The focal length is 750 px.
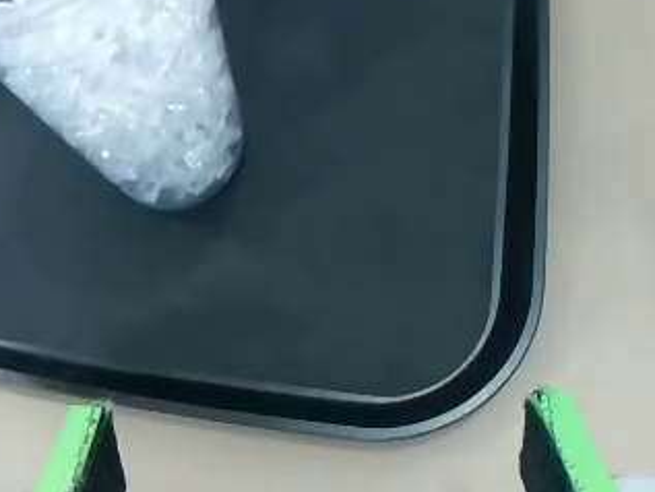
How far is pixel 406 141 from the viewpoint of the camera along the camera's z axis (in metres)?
0.285

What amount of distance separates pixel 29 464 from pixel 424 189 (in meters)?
0.180

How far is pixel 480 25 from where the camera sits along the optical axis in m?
0.300

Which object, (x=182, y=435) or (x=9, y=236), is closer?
(x=182, y=435)

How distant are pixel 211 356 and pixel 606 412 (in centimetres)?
14.1

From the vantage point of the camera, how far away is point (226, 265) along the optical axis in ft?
0.899

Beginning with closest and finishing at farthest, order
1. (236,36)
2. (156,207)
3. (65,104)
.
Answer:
(65,104) < (156,207) < (236,36)

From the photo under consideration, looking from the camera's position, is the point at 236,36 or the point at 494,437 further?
the point at 236,36

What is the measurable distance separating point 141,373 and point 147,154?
81mm

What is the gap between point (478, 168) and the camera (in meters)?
0.279

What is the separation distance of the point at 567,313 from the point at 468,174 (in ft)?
0.209

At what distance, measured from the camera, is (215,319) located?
0.268 metres

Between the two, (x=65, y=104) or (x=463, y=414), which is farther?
(x=463, y=414)

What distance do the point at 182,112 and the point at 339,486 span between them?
0.440 ft

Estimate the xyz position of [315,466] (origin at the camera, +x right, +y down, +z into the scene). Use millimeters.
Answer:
(-5, 76, 251)

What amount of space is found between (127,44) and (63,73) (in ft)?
0.061

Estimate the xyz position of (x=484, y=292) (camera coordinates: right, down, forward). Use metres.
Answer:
(0.056, 0.017, 0.263)

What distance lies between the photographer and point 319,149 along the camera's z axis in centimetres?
28.7

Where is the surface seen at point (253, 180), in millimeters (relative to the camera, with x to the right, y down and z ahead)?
(-28, -25, 284)

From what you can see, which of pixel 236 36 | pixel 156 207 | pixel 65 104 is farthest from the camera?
pixel 236 36

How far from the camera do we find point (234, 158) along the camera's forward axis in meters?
0.281

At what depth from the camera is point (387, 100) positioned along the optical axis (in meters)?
0.292

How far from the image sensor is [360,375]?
25.7 cm
